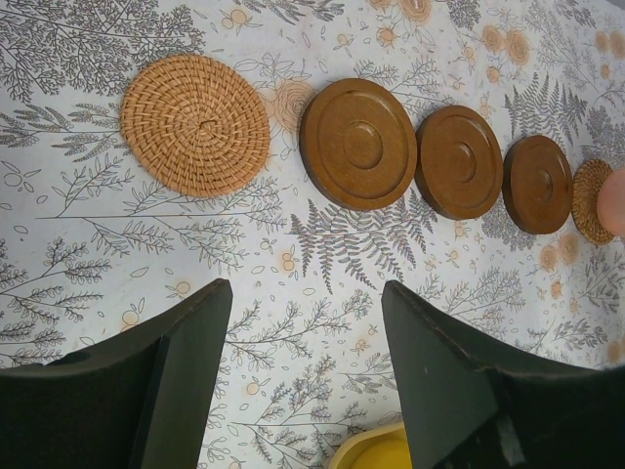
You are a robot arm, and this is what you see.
Distance from the fingertips to the woven tan coaster @ (195, 125): 0.166m.
